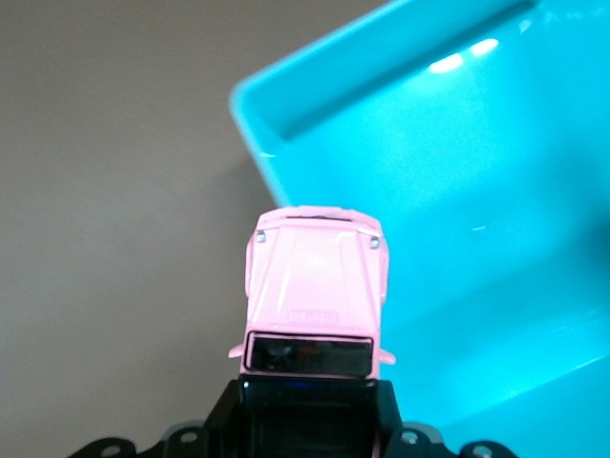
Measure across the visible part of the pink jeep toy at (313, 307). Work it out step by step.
Real span ≈ 5.8 cm
Opposite edges: (311, 375), (316, 207)
Span in pixels = √((316 − 311)² + (375 − 207)²) = 168 px
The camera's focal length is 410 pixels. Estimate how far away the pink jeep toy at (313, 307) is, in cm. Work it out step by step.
Depth = focal length × real span / span in pixels = 410 × 5.8 / 168 = 14.2 cm
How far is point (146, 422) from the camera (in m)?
0.33
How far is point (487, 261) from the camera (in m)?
0.31
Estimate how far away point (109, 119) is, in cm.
28.9
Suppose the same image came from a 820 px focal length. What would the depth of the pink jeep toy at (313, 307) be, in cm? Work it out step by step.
Depth = focal length × real span / span in pixels = 820 × 5.8 / 168 = 28.3 cm
